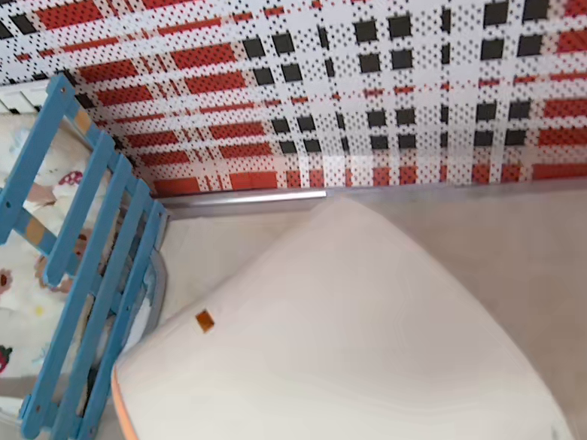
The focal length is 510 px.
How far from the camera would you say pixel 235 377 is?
23.9 cm

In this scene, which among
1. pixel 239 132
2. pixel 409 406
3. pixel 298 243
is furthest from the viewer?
pixel 239 132

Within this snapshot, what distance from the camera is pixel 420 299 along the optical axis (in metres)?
0.244

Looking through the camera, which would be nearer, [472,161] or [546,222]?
[546,222]

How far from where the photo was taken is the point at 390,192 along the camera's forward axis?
0.611 m

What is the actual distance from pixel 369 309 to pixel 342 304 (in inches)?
0.54

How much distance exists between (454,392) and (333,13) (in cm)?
35.7

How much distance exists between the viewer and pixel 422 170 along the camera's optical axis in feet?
1.997

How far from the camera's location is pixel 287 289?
0.264 m

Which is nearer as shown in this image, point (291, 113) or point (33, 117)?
point (33, 117)

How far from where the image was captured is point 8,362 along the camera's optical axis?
1.599ft

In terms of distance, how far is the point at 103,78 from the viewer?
0.576 metres

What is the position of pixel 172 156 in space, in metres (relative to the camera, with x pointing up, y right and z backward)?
(0.075, -0.158, -0.666)

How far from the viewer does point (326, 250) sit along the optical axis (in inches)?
10.78

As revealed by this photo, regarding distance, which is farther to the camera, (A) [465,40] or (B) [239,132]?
(B) [239,132]

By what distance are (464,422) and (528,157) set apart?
412 millimetres

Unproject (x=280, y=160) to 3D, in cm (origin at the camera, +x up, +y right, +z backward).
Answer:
(6.6, -1.8, -64.4)

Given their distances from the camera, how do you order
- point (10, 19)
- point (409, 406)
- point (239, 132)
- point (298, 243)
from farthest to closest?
point (239, 132), point (10, 19), point (298, 243), point (409, 406)

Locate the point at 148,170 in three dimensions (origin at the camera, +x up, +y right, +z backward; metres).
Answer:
(0.061, -0.200, -0.699)

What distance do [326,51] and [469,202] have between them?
0.212 metres

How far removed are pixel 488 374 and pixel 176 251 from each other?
461 mm

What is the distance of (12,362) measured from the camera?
1.597 ft

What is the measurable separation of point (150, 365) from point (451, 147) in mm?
430
